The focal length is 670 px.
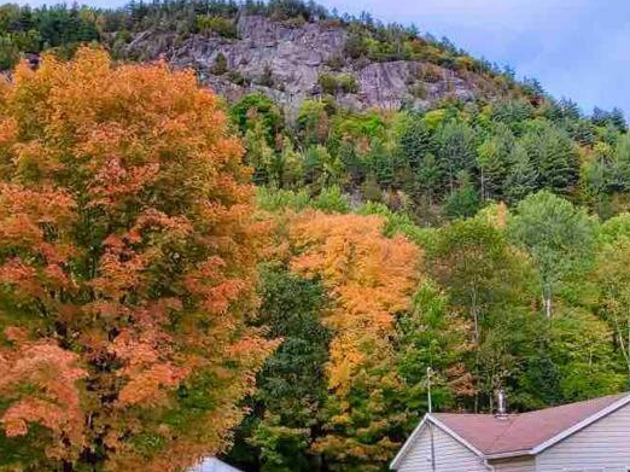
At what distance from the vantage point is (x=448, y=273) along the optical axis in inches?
1405

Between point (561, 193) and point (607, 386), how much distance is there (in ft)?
133

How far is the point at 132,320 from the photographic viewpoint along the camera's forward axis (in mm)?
13339

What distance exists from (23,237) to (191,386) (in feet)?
14.4

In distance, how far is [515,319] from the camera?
35.1 metres

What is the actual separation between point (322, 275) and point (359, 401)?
23.9 feet

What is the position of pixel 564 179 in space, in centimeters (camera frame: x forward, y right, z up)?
(7302, 2747, 620)

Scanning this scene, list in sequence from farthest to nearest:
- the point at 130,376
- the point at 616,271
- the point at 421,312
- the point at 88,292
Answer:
1. the point at 616,271
2. the point at 421,312
3. the point at 88,292
4. the point at 130,376

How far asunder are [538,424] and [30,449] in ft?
41.8

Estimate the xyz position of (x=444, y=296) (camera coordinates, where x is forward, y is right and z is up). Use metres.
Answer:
(33.91, 6.67, -3.11)

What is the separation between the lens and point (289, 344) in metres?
35.1

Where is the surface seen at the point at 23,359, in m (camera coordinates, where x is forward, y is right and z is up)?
(11.19, -4.76, -2.04)

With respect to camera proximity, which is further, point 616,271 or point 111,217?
point 616,271

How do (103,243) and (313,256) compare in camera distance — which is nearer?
(103,243)

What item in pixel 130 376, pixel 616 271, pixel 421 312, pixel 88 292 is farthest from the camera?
pixel 616 271

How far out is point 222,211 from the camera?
1389 cm

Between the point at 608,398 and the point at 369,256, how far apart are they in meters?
19.8

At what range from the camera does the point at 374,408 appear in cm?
3191

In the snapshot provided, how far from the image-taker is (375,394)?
3187 cm

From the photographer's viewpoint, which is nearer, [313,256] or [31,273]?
[31,273]

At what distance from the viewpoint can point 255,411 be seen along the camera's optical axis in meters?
36.5

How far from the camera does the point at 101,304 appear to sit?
42.4ft

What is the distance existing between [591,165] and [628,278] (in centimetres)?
3779
